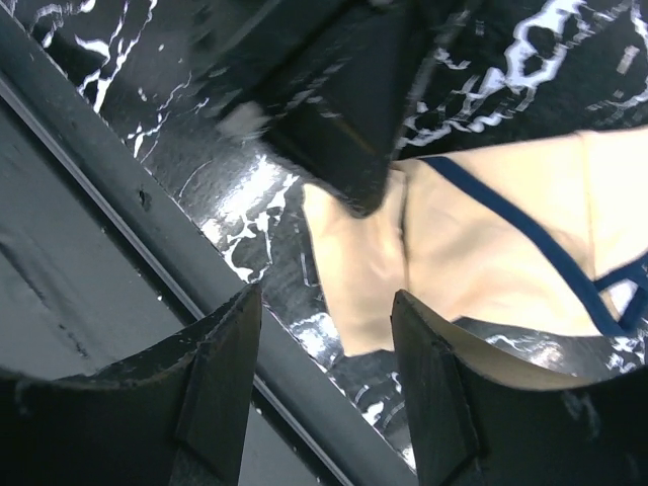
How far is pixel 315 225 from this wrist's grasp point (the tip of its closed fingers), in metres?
0.053

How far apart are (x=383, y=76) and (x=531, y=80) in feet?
0.309

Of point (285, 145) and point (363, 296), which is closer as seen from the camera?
point (285, 145)

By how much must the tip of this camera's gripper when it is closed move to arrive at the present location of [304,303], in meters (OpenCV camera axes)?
(-0.011, 0.010, 0.058)

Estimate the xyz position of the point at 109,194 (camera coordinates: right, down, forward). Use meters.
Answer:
(-0.126, -0.030, 0.227)

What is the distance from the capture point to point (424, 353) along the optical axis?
0.100m

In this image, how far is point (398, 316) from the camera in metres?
0.137

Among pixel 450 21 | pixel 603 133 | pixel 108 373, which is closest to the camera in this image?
pixel 108 373

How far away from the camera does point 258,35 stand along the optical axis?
0.086m

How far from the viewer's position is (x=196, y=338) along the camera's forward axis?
9.6 cm

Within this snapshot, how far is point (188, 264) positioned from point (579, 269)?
19.5 cm

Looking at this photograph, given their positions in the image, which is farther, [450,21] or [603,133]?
[603,133]

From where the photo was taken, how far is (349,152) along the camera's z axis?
0.459 feet

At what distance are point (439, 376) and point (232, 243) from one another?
149 millimetres

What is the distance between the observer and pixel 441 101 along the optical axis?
0.184 metres

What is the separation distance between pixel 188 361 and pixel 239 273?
0.436 feet

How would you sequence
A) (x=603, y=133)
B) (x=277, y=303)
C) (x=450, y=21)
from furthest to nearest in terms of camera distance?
(x=277, y=303) > (x=603, y=133) > (x=450, y=21)

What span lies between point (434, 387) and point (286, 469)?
16.3 centimetres

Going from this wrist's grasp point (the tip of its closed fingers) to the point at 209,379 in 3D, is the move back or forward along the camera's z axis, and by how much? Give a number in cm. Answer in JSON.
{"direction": "back", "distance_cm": 6.1}

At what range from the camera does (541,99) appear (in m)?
0.176

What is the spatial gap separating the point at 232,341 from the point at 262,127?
5.8 cm

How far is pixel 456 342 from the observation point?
0.093m

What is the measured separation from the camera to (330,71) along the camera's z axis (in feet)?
0.334

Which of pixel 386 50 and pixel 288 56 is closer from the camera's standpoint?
pixel 288 56

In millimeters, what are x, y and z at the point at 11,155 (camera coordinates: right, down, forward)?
(-188, -55, 233)

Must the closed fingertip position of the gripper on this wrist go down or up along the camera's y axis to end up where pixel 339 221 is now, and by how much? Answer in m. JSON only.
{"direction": "up", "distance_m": 0.032}

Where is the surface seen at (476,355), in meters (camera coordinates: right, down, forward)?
(0.032, 0.023, 0.085)
